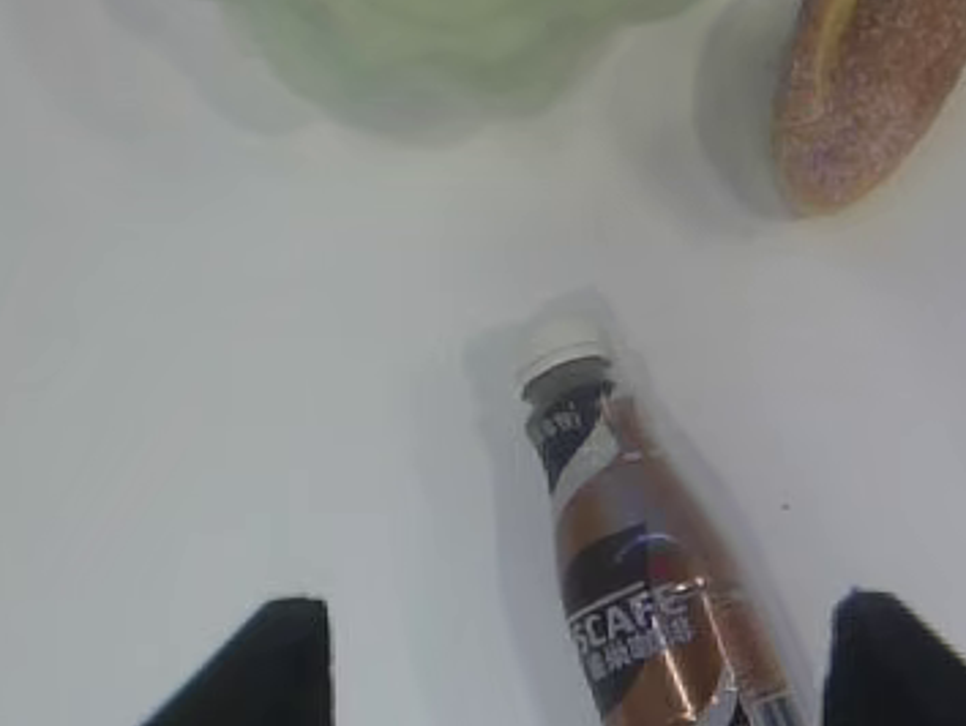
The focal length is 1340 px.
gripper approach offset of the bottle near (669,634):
242 mm
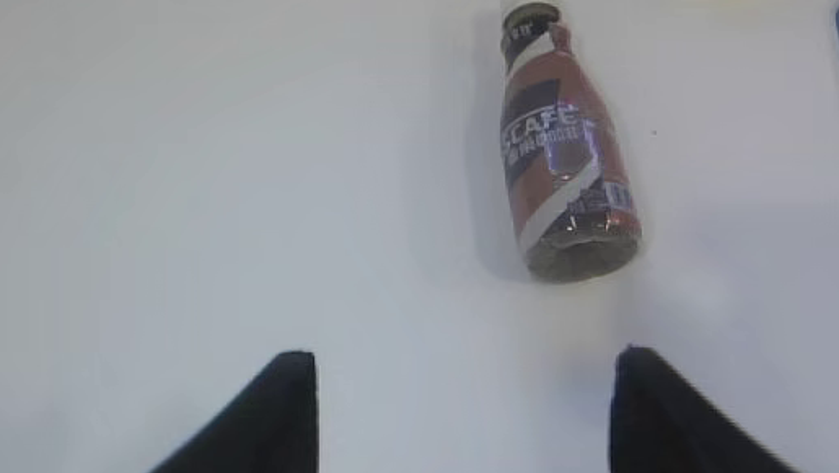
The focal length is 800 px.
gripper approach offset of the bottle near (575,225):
222 mm
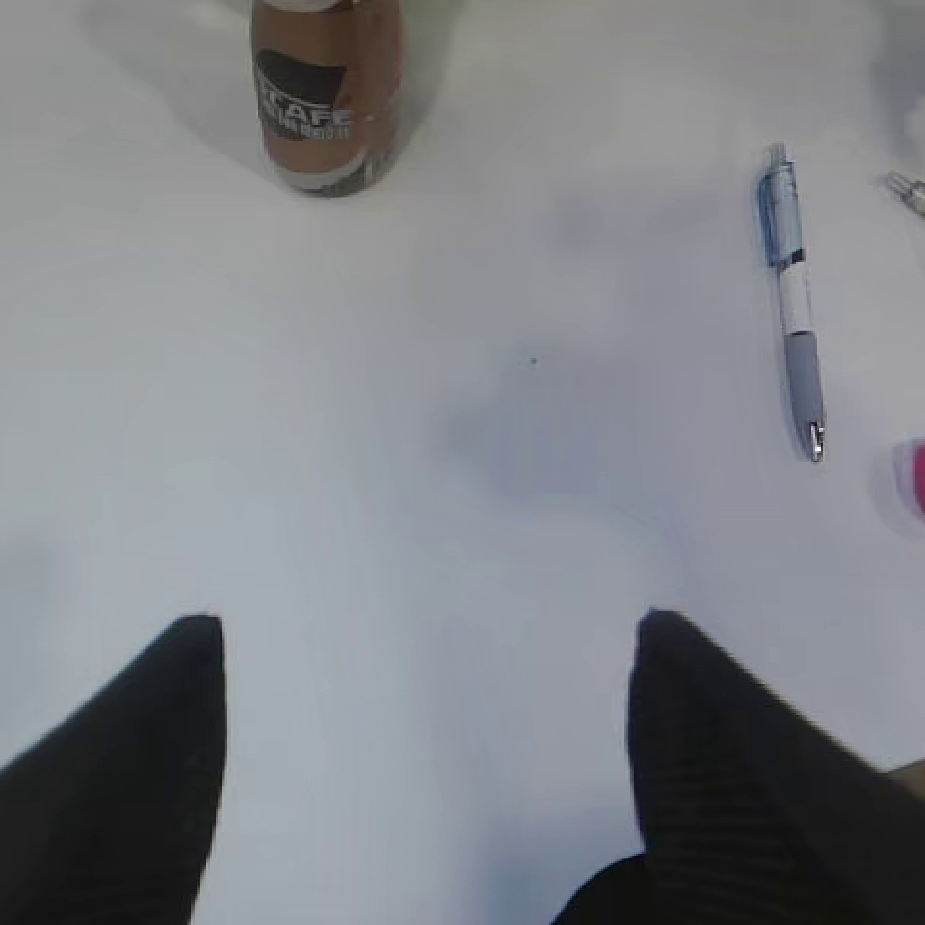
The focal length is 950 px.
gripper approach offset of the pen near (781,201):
330 mm
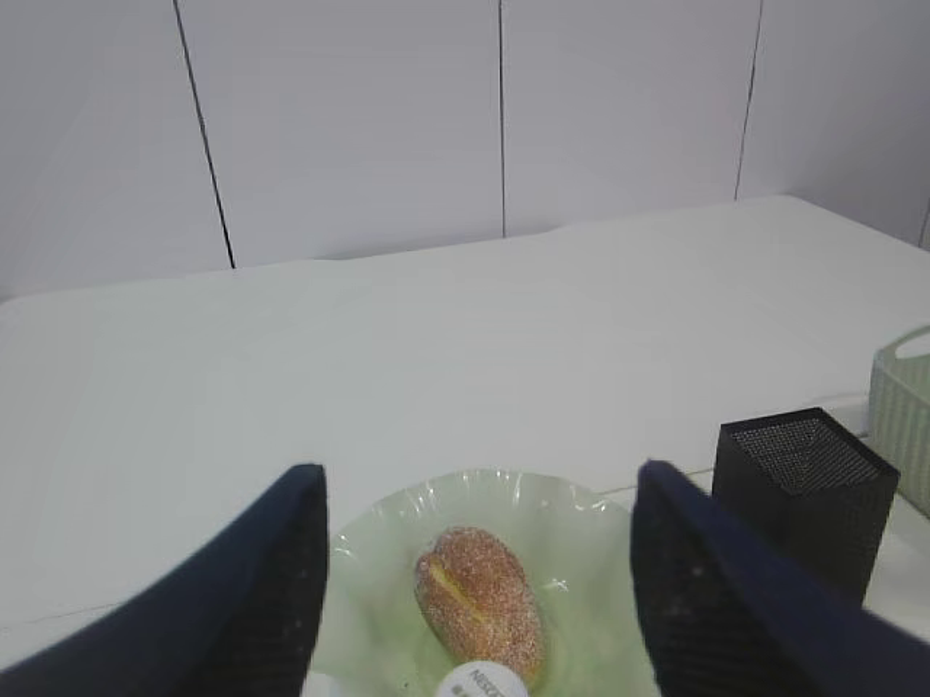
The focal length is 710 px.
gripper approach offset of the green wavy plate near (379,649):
235 mm
